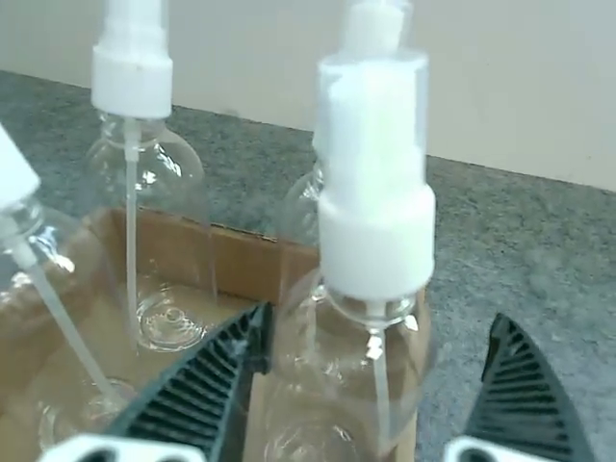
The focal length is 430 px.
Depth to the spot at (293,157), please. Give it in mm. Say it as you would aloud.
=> three hundred thirty-four millimetres
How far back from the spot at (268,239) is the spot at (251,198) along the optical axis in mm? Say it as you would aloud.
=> eighty-nine millimetres
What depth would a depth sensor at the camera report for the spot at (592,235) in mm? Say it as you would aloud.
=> two hundred eighty-nine millimetres
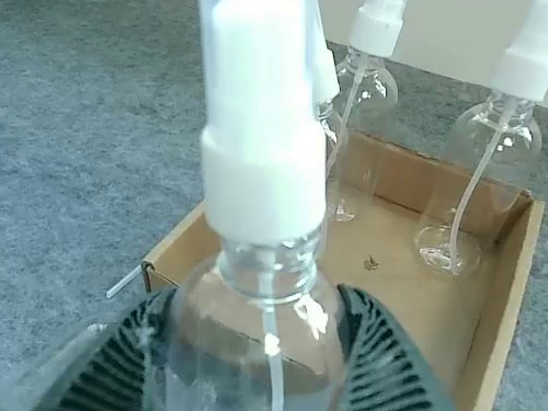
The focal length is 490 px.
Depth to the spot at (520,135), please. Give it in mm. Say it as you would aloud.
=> two hundred twenty-four millimetres
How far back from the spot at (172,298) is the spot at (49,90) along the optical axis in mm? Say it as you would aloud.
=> two hundred eighty-four millimetres
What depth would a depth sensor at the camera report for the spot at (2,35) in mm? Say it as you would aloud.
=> four hundred sixty-one millimetres
